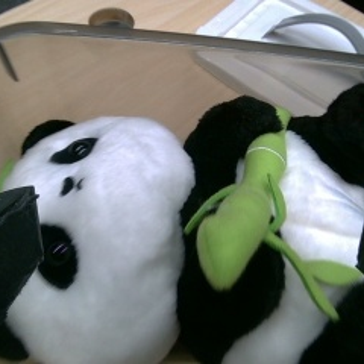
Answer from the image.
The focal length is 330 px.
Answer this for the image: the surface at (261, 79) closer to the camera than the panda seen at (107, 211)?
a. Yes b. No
b.
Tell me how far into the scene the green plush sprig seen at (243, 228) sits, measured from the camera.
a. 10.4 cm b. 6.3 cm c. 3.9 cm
a.
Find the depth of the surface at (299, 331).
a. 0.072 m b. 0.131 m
b.
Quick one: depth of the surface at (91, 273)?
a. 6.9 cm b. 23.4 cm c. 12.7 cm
c.
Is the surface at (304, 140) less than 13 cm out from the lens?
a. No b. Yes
a.
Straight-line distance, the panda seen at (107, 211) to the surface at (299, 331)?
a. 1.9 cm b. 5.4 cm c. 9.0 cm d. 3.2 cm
c.
